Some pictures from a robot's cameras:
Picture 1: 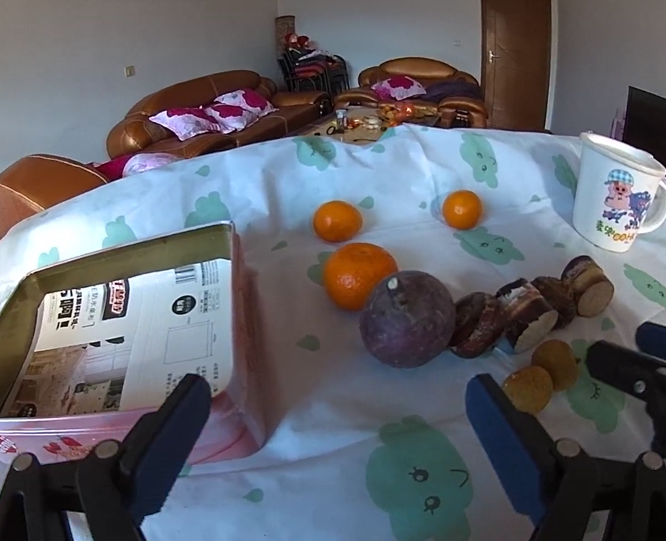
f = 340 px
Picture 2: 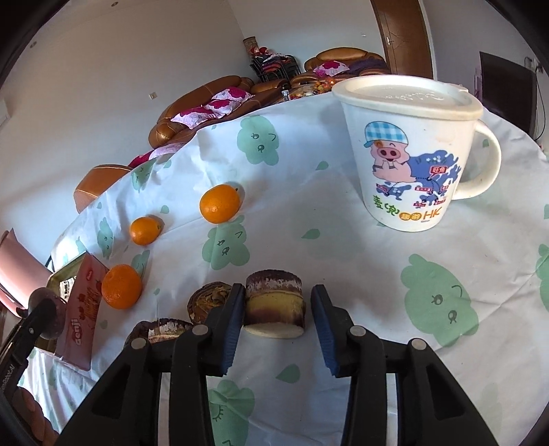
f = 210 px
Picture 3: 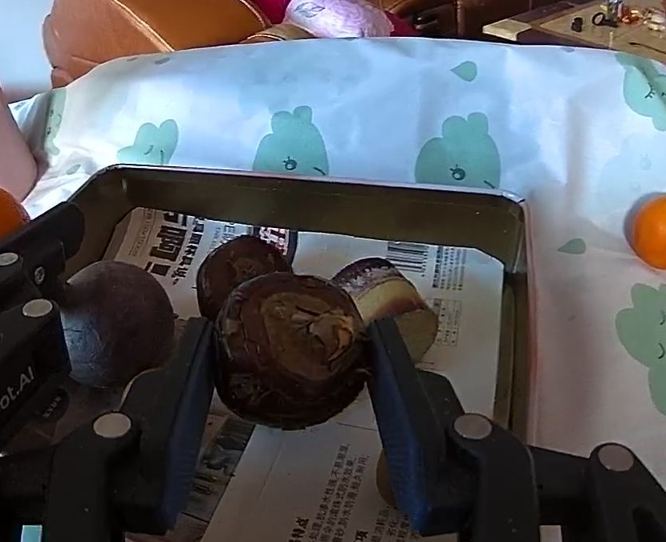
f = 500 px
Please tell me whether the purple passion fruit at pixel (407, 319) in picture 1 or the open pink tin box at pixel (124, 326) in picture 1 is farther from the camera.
The open pink tin box
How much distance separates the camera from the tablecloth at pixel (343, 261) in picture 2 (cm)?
Approximately 13.6 centimetres
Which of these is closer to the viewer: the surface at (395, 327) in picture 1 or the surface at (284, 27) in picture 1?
The surface at (395, 327) in picture 1
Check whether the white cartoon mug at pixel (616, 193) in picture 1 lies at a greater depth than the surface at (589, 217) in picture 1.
Nope
